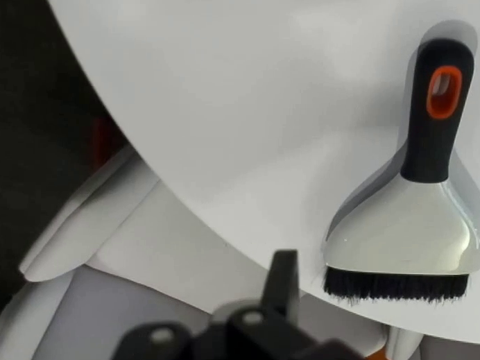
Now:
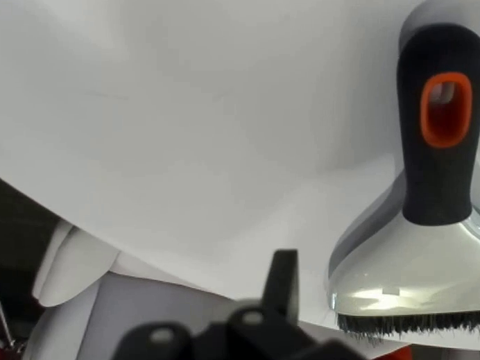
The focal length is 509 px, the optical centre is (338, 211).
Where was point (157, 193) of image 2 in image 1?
[220, 141]
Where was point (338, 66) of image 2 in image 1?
[376, 59]
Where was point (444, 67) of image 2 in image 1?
[447, 62]
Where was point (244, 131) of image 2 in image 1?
[300, 98]
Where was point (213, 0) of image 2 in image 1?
[309, 1]
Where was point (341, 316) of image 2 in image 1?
[332, 274]
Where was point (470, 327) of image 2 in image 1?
[429, 299]
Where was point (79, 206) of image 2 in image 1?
[157, 144]
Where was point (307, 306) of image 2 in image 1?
[302, 269]
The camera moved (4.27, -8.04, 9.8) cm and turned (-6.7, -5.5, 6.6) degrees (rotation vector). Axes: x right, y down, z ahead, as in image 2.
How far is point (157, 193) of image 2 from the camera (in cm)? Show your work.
Same point in image 1: (220, 141)
Lens distortion: small
With the camera's turn undone = (220, 141) rotated by (6.7, 5.5, -6.6) degrees = (258, 92)
Parallax in x = 258 − 157 = 101 px
Pixels from centre = 258 − 338 = -80 px
Depth = (focal length × move right − pixels from centre × move ahead) / parallax = (509 × 4.27 − (-80) × 9.8) / 101 = (2173.43 − (-784)) / 101 = 2957.43 / 101 = 29.3 cm
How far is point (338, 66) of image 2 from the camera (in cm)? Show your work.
Same point in image 1: (376, 59)
Lens distortion: small
With the camera's turn undone = (376, 59) rotated by (6.7, 5.5, -6.6) degrees = (406, -17)
Parallax in y = -17 − 66 = -83 px
Pixels from centre = -17 − 211 = -228 px
Depth = (focal length × move down − pixels from centre × move ahead) / parallax = (509 × (-8.04) − (-228) × 9.8) / (-83) = (-4092.36 − (-2234.4)) / (-83) = -1857.96 / (-83) = 22.4 cm
